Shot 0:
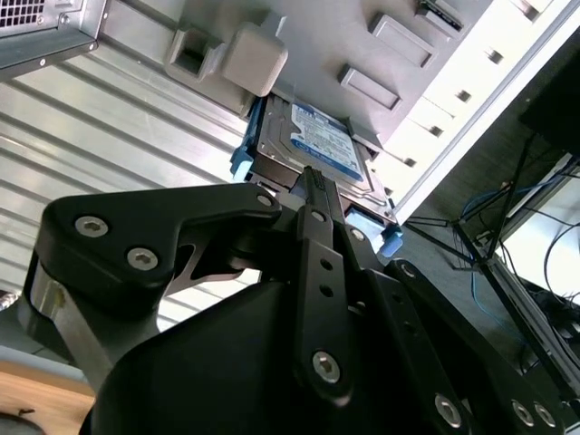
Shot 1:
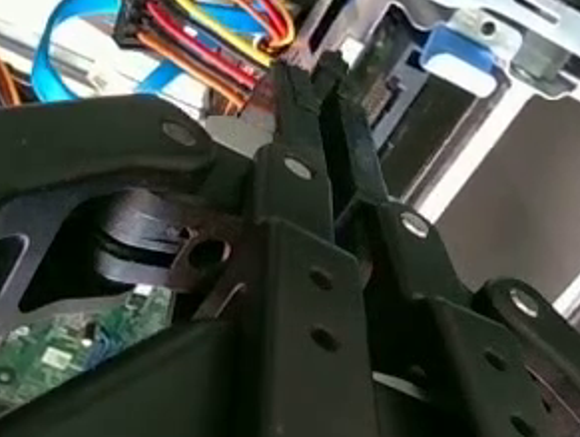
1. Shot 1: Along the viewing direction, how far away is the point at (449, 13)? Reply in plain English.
Maybe 17.0 cm.
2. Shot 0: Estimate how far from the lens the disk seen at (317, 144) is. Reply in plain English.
It's 25.7 cm away.
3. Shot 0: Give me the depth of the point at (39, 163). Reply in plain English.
I'd say 37.5 cm.
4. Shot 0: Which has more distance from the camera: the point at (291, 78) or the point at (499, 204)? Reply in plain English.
The more distant is the point at (499, 204).
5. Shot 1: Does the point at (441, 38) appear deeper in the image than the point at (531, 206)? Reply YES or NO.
NO
